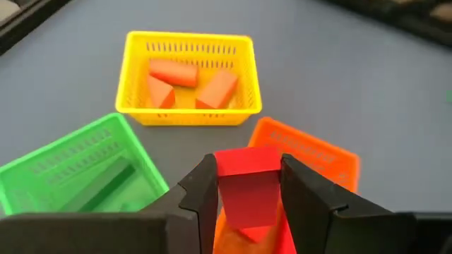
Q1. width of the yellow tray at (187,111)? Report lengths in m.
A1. 0.156 meters.

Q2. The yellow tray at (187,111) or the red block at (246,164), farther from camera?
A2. The yellow tray.

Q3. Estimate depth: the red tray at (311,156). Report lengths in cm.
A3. 26.5 centimeters.

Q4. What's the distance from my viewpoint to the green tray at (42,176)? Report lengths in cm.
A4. 21.5 centimeters.

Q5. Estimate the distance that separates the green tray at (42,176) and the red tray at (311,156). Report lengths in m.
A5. 0.279 meters.

